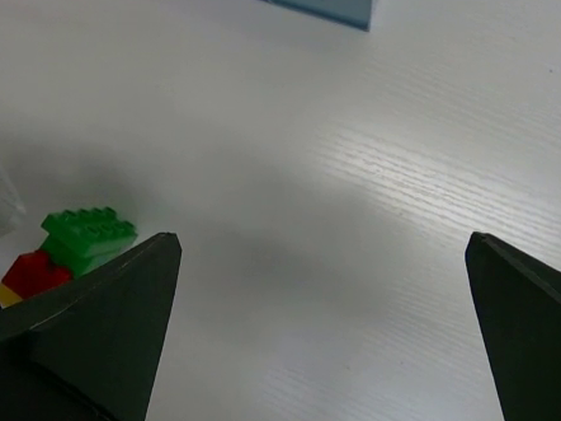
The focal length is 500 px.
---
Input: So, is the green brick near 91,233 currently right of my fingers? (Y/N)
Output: N
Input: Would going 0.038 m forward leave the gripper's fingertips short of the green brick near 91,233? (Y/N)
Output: Y
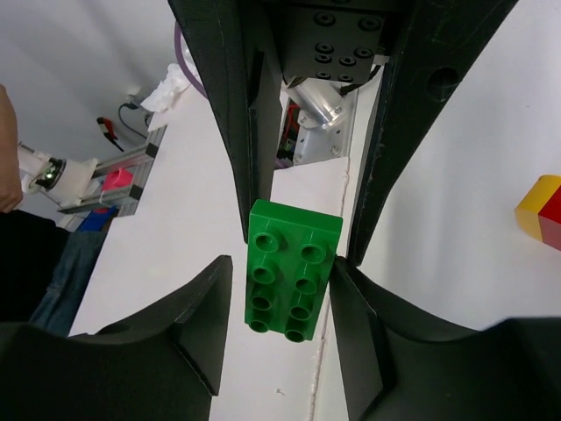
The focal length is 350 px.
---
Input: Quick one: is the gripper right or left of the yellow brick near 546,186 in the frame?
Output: left
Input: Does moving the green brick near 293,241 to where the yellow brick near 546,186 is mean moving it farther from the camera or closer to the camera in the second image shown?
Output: farther
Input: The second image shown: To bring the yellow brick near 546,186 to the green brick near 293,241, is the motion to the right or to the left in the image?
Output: left
